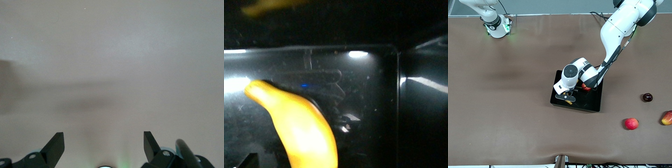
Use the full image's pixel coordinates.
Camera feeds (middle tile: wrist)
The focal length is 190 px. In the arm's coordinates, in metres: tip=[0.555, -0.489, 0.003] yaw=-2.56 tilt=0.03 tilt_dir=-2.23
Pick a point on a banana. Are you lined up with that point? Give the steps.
Banana: at (302, 146)
Going straight down, the gripper lands at: (307, 166)
Offset right in the image ~ -0.002 m
Offset up in the image ~ 0.029 m
Image right, in the arm's axes = (cos(yaw), sin(yaw)) = (cos(-2.56), sin(-2.56)) = (-0.836, -0.549)
Image up, in the arm's axes = (-sin(yaw), cos(yaw)) = (0.549, -0.836)
Move = offset right * image right + offset up * image up = -0.002 * (-0.836, -0.549) + 0.029 * (0.549, -0.836) = (0.018, -0.023) m
Goal = tip + move = (0.555, -0.489) + (0.018, -0.023) = (0.573, -0.512) m
Distance to move = sqrt(0.018**2 + (-0.023)**2) = 0.029 m
Lined up (within 0.02 m)? 0.029 >= 0.02, so no
